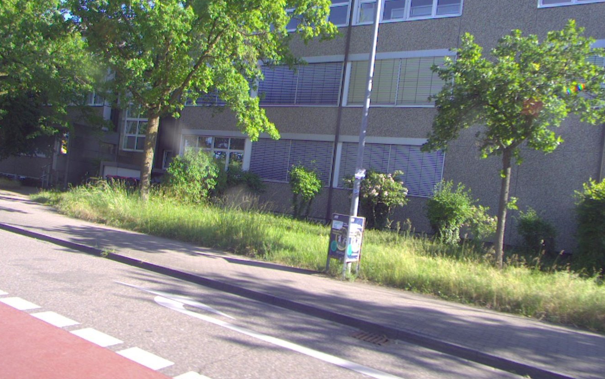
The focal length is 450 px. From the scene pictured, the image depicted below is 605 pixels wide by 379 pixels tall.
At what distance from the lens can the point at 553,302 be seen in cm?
787

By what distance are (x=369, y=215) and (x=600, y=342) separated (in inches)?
462

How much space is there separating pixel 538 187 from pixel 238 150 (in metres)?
17.9

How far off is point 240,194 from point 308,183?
4.63m

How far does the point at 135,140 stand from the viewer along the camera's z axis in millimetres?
28665

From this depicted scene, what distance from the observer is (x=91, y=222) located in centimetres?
1382

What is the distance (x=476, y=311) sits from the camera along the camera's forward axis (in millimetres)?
7657

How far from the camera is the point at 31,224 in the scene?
11.7m

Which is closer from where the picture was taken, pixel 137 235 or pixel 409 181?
pixel 137 235

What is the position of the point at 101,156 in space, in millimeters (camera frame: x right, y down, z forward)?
(-12640, -1962, 28047)

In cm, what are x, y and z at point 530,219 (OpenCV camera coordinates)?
(770, 98, 1544)

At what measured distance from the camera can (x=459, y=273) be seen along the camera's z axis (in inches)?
351

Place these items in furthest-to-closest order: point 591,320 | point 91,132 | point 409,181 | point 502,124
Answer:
point 91,132 > point 409,181 > point 502,124 > point 591,320

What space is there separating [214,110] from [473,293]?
1693 cm

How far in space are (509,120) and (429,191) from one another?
9.93m

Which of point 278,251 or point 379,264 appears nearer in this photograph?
point 379,264

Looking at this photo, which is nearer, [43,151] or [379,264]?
[379,264]

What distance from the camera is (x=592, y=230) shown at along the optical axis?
11495mm

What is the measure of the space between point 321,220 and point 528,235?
9.48m

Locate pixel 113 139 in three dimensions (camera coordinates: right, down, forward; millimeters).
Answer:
(-12146, -3040, 28703)

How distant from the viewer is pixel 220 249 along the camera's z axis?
36.9ft

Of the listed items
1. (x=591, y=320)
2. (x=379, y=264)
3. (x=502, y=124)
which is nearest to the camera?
(x=591, y=320)

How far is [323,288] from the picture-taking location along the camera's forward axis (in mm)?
8046
